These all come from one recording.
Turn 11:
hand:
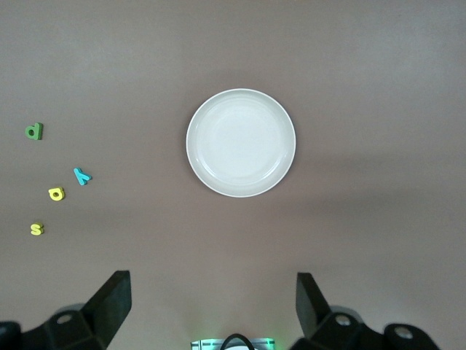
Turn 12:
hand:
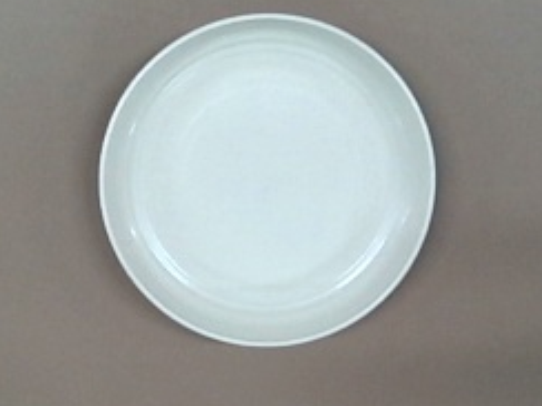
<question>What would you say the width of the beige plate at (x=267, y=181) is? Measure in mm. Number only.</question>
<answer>200</answer>
